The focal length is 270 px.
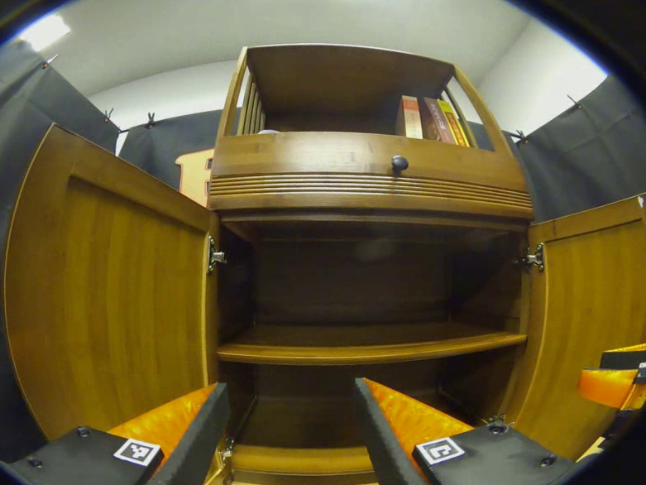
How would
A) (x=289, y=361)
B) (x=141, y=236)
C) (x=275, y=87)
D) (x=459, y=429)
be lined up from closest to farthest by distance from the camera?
(x=459, y=429) → (x=141, y=236) → (x=289, y=361) → (x=275, y=87)

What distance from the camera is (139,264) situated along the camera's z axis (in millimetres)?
210

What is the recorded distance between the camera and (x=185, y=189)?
3.073 ft

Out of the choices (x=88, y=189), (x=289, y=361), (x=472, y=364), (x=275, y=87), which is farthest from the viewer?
(x=275, y=87)

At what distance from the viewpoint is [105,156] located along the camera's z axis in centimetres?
15.6

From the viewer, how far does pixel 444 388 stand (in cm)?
66.3

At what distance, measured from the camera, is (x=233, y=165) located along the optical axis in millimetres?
395

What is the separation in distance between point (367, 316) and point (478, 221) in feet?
1.440

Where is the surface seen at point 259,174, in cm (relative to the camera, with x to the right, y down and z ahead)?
(-9.6, -12.2, 39.1)

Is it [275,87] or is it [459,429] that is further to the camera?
[275,87]

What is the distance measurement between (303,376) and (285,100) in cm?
101.2

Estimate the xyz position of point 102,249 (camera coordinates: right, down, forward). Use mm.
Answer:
(-179, 2, 162)

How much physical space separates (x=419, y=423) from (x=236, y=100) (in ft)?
2.141

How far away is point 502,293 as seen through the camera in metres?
0.477

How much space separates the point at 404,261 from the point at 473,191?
0.376 metres

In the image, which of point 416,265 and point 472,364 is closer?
point 472,364

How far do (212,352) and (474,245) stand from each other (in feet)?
2.159

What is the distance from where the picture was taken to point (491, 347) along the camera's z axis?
1.208ft

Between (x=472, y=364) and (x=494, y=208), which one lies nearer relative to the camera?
(x=494, y=208)

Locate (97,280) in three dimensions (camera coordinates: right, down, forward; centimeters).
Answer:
(-17.9, 3.1, 15.3)

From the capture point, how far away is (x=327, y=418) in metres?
0.589

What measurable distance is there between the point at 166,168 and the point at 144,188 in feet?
3.120

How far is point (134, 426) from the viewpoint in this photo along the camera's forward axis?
0.063 metres
